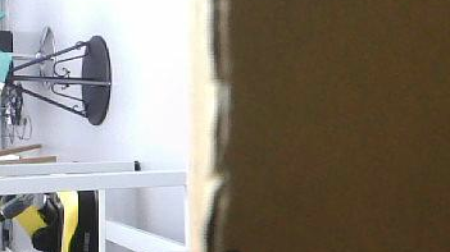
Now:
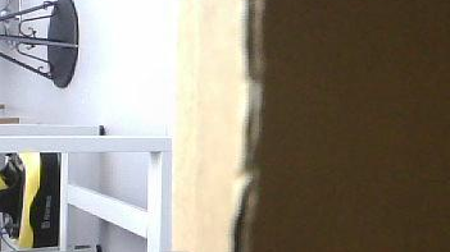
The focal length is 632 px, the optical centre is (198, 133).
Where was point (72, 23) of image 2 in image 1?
[104, 62]
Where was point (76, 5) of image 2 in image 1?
[107, 44]
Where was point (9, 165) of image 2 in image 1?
[48, 204]
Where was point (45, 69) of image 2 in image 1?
[80, 108]
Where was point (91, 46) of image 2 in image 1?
[123, 83]
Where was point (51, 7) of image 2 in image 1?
[84, 47]
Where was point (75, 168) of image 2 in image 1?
[112, 204]
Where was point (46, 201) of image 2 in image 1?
[85, 238]
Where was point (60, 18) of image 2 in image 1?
[93, 57]
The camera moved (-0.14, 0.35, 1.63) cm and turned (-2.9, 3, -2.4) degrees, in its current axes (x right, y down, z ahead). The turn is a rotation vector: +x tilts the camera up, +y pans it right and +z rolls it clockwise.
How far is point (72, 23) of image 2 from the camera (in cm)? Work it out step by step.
Same point in image 1: (104, 62)
Lens distortion: small
With the camera's turn undone = (104, 62) rotated by (2.9, -3, 2.4) degrees = (73, 24)
Parallax in x = 73 − 72 = 1 px, too small to triangulate
Estimated depth ≈ 319.3 cm
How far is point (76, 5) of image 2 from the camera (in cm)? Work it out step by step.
Same point in image 1: (107, 44)
Lens distortion: small
With the camera's turn undone = (107, 44) rotated by (2.9, -3, 2.4) degrees = (77, 6)
Parallax in x = 77 − 76 = 1 px, too small to triangulate
Estimated depth ≈ 315.8 cm
